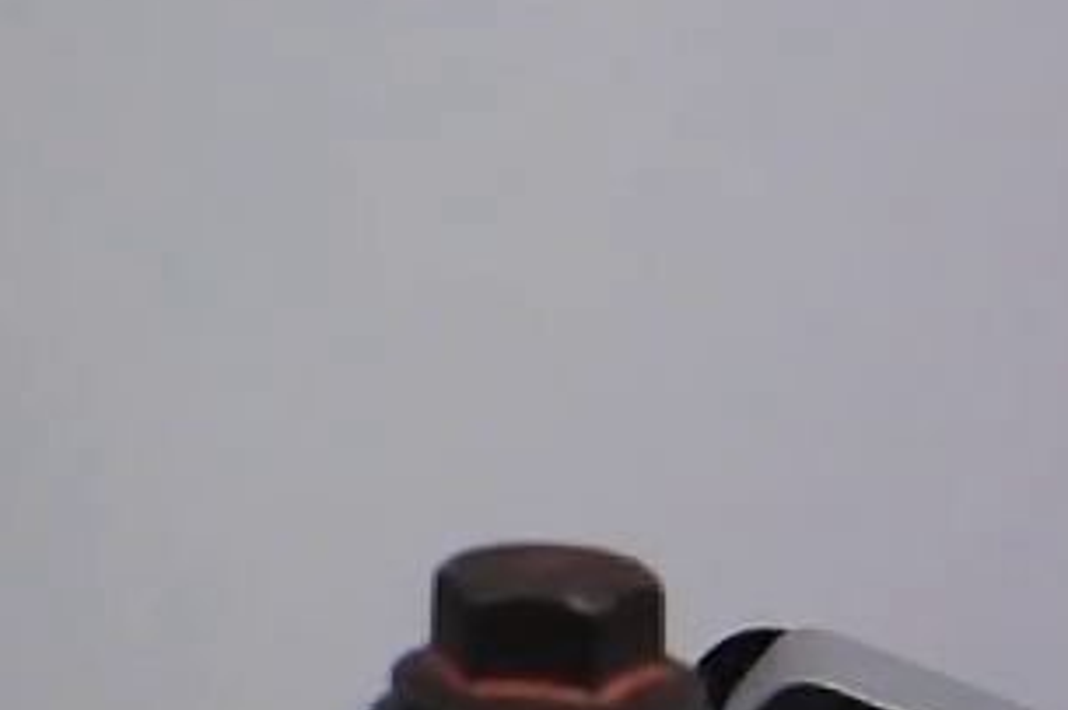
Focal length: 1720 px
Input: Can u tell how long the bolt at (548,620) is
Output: 1.5 cm
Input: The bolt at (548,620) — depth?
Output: 10.9 cm
